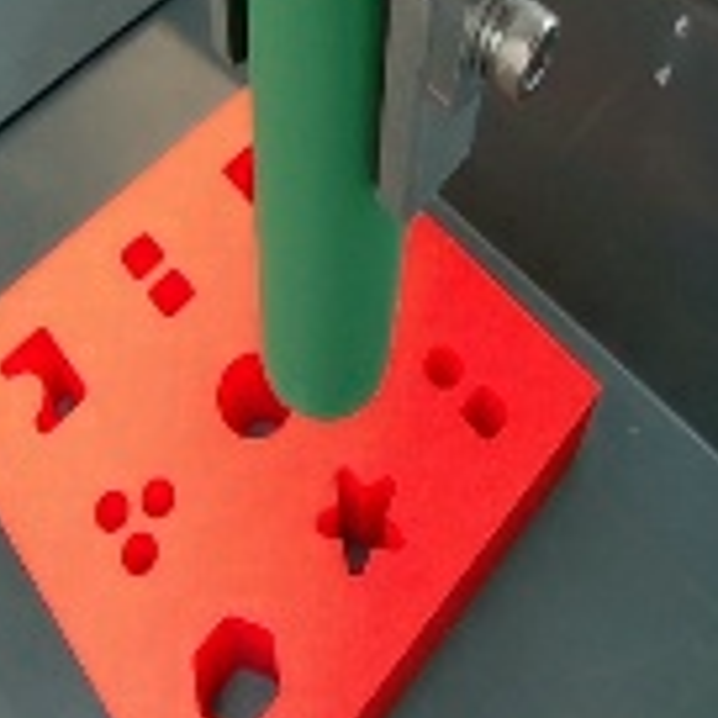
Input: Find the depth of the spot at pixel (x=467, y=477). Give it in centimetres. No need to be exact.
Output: 37 centimetres
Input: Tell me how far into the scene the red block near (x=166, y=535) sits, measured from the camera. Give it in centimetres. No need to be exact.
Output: 35 centimetres
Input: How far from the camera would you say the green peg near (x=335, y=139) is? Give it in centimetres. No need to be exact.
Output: 13 centimetres
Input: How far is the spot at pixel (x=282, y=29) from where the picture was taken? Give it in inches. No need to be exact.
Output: 5 inches
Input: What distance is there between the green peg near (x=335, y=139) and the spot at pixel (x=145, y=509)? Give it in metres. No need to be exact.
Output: 0.26 metres
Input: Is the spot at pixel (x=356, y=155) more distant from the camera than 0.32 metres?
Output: no
